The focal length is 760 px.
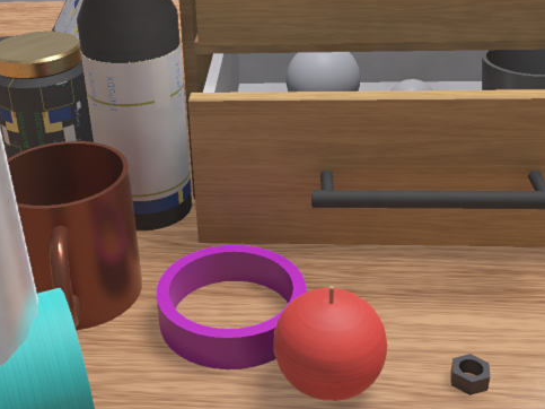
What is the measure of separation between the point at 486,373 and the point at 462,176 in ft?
0.43

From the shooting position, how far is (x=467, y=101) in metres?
0.47

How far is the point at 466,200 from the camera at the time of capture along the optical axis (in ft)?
1.53

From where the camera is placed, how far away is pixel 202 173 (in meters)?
0.50

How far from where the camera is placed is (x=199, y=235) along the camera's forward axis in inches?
20.75

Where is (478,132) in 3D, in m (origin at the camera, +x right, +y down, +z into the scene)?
(0.127, -0.045, 0.481)

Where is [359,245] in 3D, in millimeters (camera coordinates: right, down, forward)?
(61, 29, 544)

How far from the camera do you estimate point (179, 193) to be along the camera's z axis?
56.3 centimetres

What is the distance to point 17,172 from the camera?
47.8 cm

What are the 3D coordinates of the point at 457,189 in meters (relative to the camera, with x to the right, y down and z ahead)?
(0.119, -0.010, 0.502)

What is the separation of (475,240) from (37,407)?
0.35 metres

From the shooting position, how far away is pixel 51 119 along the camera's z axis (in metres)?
0.58

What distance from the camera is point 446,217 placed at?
0.51 meters

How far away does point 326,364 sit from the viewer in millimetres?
386
